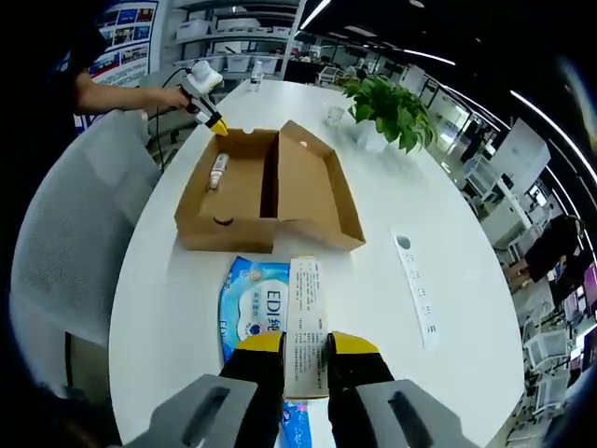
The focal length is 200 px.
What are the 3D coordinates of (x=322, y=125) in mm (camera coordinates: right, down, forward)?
(64, -480, 726)

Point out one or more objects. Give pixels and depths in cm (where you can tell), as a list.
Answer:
- white paper strip (414,285): 37.0 cm
- grey chair (75,234)
- soft blue wipes pack (252,313): 24.1 cm

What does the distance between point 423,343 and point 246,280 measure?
0.34 m

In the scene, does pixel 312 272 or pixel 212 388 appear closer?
pixel 212 388

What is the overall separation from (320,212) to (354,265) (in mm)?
120

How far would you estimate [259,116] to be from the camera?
0.67 metres

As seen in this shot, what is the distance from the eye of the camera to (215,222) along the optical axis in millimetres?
252

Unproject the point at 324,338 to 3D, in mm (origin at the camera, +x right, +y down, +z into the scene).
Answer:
(11, 61, 111)

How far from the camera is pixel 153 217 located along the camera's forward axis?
314mm

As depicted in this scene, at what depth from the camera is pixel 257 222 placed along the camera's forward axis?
0.865 ft

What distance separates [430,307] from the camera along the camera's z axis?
34.7 centimetres

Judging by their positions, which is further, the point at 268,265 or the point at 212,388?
the point at 268,265

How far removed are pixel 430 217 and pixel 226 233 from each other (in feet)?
1.89

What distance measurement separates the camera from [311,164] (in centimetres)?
44.4

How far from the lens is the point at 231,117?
628 mm

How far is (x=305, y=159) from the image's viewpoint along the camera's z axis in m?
0.44

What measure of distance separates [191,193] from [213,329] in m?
0.22

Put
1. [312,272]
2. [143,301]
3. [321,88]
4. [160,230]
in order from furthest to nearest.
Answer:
1. [321,88]
2. [160,230]
3. [143,301]
4. [312,272]
